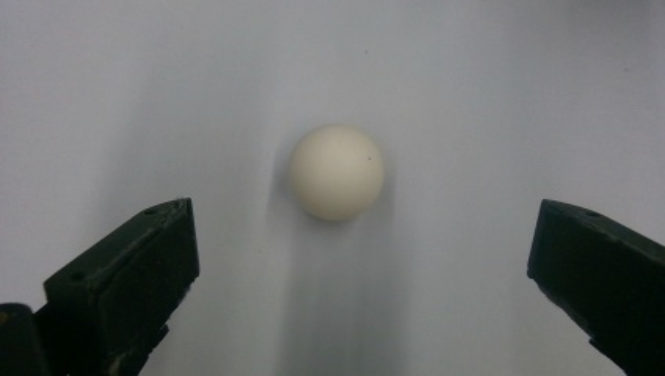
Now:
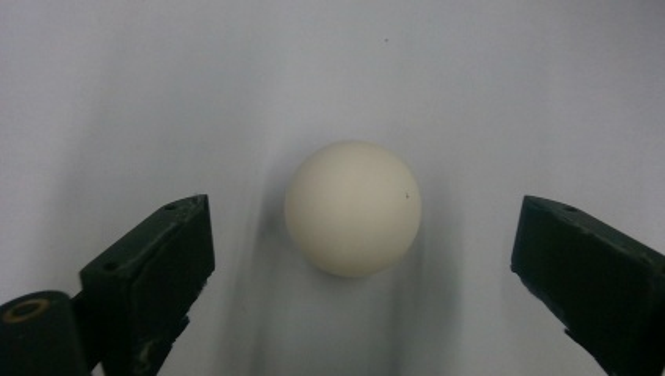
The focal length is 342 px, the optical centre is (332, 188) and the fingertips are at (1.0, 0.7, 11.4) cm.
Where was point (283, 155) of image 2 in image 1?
[285, 140]
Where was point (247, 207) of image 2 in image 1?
[258, 180]
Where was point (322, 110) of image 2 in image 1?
[315, 104]
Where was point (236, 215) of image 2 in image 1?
[249, 187]
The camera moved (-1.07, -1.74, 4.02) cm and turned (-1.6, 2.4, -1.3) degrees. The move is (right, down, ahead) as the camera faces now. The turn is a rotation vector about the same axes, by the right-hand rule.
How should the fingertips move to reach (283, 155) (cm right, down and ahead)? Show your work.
Match in image 1: (285, 140)
Lens distortion: small
With the camera's turn undone = (285, 140) rotated by (1.6, -2.4, 1.3) degrees = (271, 129)
Disparity in y = 129 - 155 = -26 px
Pixels from centre = 129 - 188 = -59 px
Depth = (focal length * move down - pixels from centre * move ahead) / disparity = (342 * (-1.74) - (-59) * 4.02) / (-26) = (-595.08 - (-237.18)) / (-26) = -357.9 / (-26) = 13.8 cm
Right of the camera = (x - centre x) * depth / focal length = (283 - 332) * 13.8 / 342 = -2.0 cm
Down from the camera = (y - centre y) * depth / focal length = (155 - 188) * 13.8 / 342 = -1.3 cm
From the fingertips = (right, down, depth) - fingertips = (-2.0, -1.3, 13.8) - (1.0, 0.7, 11.4) = (-3.0, -2.0, 2.4) cm
Between the fingers? no
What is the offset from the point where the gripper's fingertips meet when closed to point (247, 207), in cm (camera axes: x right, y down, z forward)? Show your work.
Match in image 1: (258, 180)
Lens distortion: small
With the camera's turn undone = (258, 180) rotated by (1.6, -2.4, 1.3) degrees = (243, 168)
Disparity in y = 168 - 207 = -39 px
Pixels from centre = 168 - 188 = -20 px
Depth = (focal length * move down - pixels from centre * move ahead) / disparity = (342 * (-1.74) - (-20) * 4.02) / (-39) = (-595.08 - (-80.4)) / (-39) = -514.68 / (-39) = 13.2 cm
Right of the camera = (x - centre x) * depth / focal length = (247 - 332) * 13.2 / 342 = -3.3 cm
Down from the camera = (y - centre y) * depth / focal length = (207 - 188) * 13.2 / 342 = 0.7 cm
From the fingertips = (right, down, depth) - fingertips = (-3.3, 0.7, 13.2) - (1.0, 0.7, 11.4) = (-4.3, 0.0, 1.8) cm
Between the fingers? no
